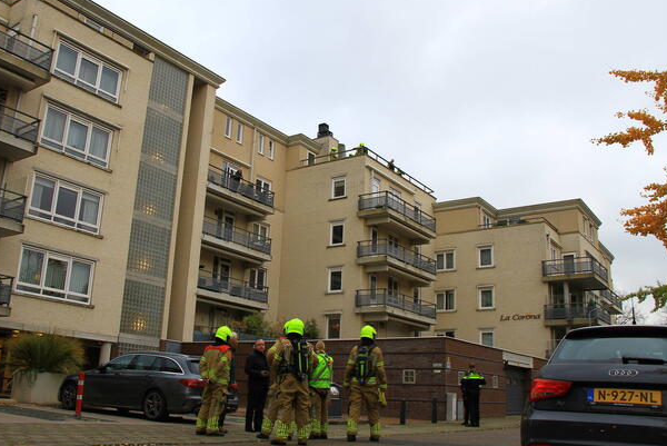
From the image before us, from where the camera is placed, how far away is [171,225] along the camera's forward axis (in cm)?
3193

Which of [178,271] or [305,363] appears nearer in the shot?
[305,363]

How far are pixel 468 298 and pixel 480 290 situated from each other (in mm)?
1061

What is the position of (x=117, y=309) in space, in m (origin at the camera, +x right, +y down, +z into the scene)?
(-9.18, 3.68, 28.02)

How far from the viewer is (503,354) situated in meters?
32.5

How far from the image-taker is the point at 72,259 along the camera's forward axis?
26.4m

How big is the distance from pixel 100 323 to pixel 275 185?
18.9 meters

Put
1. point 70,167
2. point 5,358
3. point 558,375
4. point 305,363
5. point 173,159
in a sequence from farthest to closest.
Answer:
point 173,159 > point 70,167 > point 5,358 > point 305,363 > point 558,375

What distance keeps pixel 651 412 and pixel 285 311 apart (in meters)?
36.9

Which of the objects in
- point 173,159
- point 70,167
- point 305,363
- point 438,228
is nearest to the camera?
point 305,363

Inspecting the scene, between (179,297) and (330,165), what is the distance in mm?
14596

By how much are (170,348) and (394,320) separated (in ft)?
49.1

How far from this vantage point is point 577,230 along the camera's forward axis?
167 feet

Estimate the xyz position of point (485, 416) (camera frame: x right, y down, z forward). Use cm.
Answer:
(668, 852, 2943)

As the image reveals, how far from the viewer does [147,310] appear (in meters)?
30.2

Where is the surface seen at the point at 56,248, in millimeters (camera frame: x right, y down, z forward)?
(-10841, 999, 25730)

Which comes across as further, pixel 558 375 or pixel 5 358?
pixel 5 358

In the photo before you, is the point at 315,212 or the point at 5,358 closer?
the point at 5,358

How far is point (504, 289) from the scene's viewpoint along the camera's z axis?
1872 inches

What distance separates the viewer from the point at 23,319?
24.2 m

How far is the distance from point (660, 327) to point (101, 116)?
2642cm

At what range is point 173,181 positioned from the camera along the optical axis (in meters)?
32.5

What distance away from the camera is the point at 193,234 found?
33730mm
